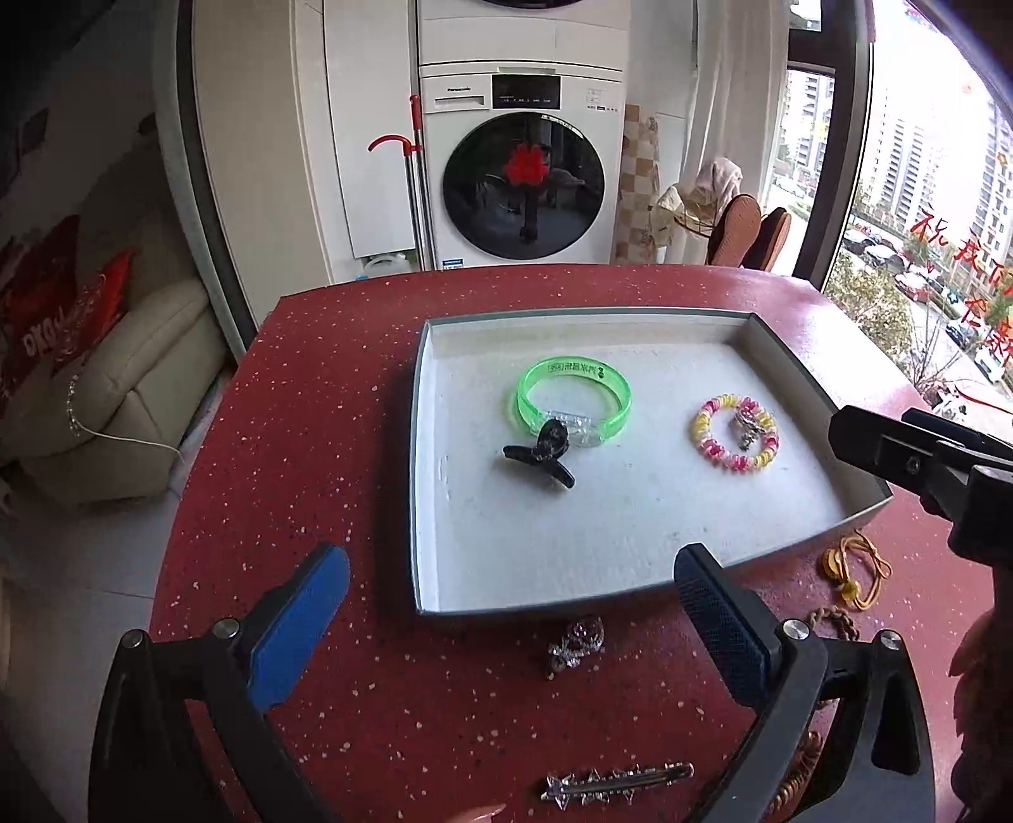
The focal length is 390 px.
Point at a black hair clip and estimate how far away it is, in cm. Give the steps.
Position in the image: (554, 438)
Edges: (538, 466), (561, 421)
Apparent size = sqrt((561 - 538)^2 + (466 - 421)^2) = 51 px
Physical size: about 2.9 cm
Distance from the camera = focal length * physical size / apparent size = 390 * 2.9 / 51 = 22.2 cm
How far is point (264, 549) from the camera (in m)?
0.191
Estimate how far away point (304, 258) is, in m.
0.802
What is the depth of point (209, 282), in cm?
76.0
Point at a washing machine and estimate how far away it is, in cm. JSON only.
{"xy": [522, 141], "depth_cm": 89.7}
